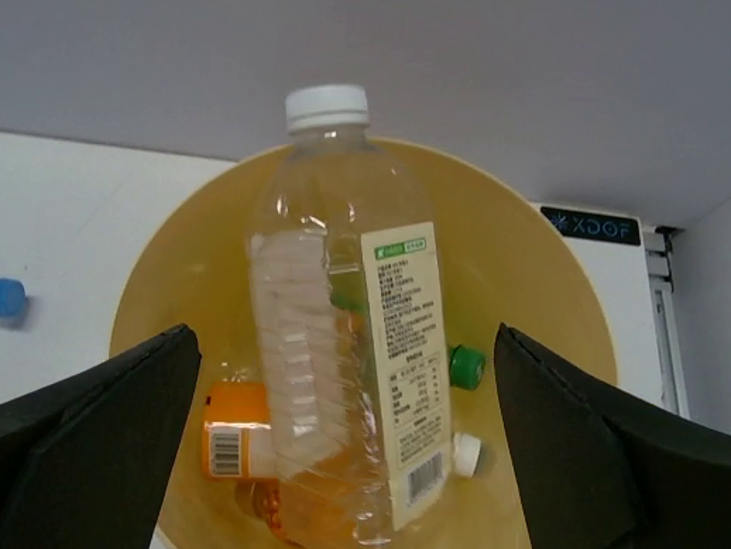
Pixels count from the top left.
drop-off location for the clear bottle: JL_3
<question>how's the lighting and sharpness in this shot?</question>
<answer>it's a bit dim and slightly soft, but the main things are still easy to make out.</answer>
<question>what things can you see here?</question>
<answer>a clear plastic bottle with a white cap, a round yellowish bin with more bottles in it, a white table, a small blue object and two dark gripper fingers.</answer>
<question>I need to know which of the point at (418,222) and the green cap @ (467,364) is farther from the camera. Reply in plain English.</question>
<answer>The green cap @ (467,364) is the farther one.</answer>
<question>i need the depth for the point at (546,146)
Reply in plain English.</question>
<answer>19.6 inches.</answer>
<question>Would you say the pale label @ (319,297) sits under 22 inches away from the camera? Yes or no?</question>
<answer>Yes.</answer>
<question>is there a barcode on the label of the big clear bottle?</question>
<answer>yes, there's a barcode near the bottom of its label.</answer>
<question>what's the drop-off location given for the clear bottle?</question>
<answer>JL_3</answer>
